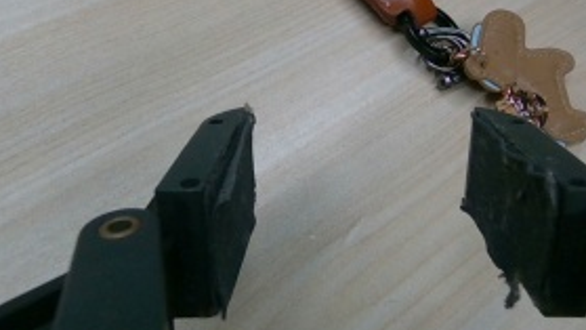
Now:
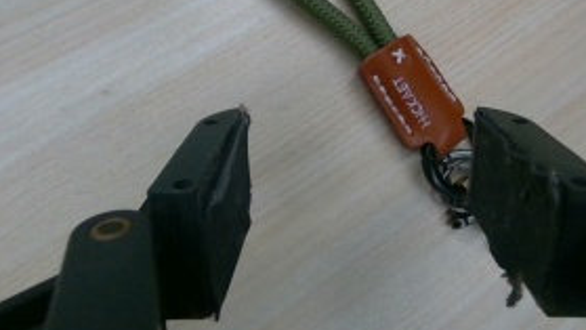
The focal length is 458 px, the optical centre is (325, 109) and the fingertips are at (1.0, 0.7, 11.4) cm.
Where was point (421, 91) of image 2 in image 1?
out of view
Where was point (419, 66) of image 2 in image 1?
out of view
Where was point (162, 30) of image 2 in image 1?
out of view
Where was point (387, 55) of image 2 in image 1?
out of view
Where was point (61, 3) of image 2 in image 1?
out of view
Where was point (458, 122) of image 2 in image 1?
[429, 1]
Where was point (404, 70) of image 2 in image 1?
out of view
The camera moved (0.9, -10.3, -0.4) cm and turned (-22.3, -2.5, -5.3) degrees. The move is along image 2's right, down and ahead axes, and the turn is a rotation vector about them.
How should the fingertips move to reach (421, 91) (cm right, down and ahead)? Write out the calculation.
Match in image 1: out of view, so can't triangulate
Depth ≈ 14.6 cm
Right of the camera = (x − centre x) × depth ÷ focal length = (421 − 325) × 14.6 ÷ 458 = 3.1 cm
Down from the camera = (y − centre y) × depth ÷ focal length = (91 − 109) × 14.6 ÷ 458 = -0.6 cm
Offset = (right, down, depth) − fingertips = (3.1, -0.6, 14.6) − (1.0, 0.7, 11.4) = (2.1, -1.3, 3.2) cm
Would closing now pinch that exact spot? no
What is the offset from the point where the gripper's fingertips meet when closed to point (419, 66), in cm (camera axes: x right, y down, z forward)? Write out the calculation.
Match in image 1: out of view, so can't triangulate
Depth ≈ 14.7 cm
Right of the camera = (x − centre x) × depth ÷ focal length = (419 − 325) × 14.7 ÷ 458 = 3.0 cm
Down from the camera = (y − centre y) × depth ÷ focal length = (66 − 109) × 14.7 ÷ 458 = -1.4 cm
Offset = (right, down, depth) − fingertips = (3.0, -1.4, 14.7) − (1.0, 0.7, 11.4) = (2.0, -2.1, 3.3) cm
Would closing now pinch that exact spot? no
